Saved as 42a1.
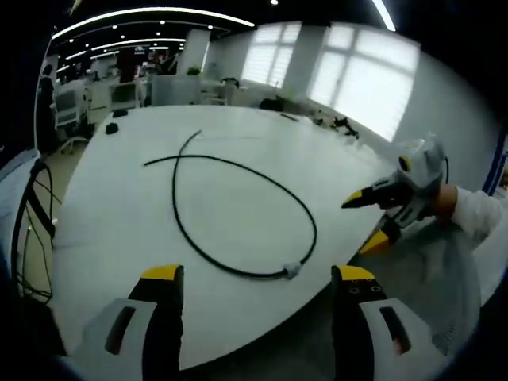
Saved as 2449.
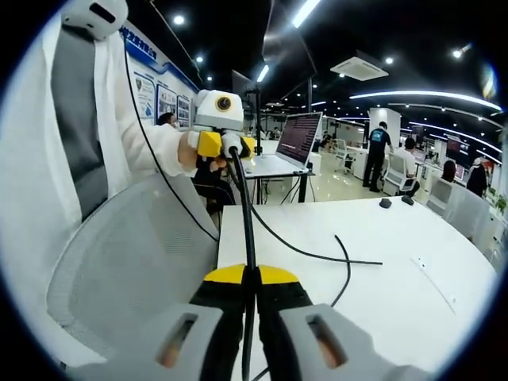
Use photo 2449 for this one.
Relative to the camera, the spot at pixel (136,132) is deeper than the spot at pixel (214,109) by 4.2 centimetres.
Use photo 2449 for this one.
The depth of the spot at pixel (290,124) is 82.0 centimetres.
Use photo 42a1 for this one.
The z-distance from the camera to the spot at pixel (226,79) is 282.5 centimetres.
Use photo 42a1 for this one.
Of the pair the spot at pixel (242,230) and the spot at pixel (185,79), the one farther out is the spot at pixel (185,79).
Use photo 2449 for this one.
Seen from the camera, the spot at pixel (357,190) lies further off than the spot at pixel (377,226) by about 247.5 centimetres.
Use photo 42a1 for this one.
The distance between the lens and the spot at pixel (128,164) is 36.0 centimetres.
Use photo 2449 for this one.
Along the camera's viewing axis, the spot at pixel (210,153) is 16.5 centimetres out.
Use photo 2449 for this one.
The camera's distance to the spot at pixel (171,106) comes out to 254.9 centimetres.
